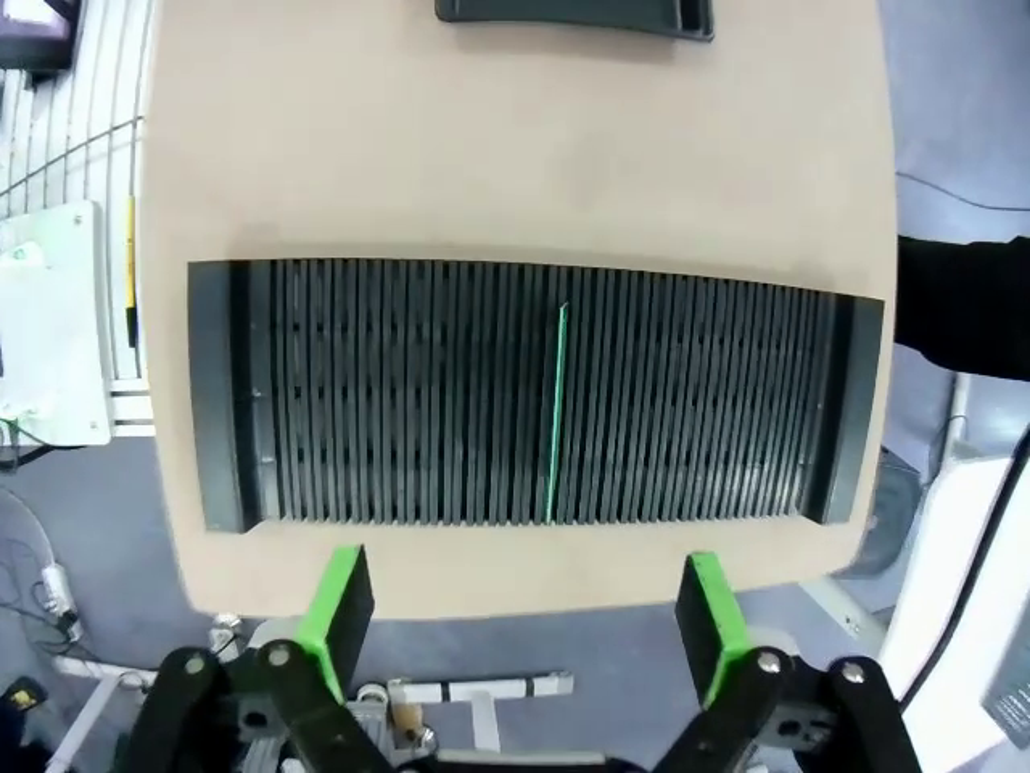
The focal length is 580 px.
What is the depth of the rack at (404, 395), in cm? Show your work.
True span ≈ 17.5 cm
Edges: (533, 264), (537, 523)
Apparent span = √((537 - 533)² + (523 - 264)²) = 259 px
Distance from the camera = focal length · true span / apparent span = 580 · 17.5 / 259 = 39.2 cm
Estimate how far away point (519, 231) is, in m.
0.37
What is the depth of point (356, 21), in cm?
32.6
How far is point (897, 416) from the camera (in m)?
1.45
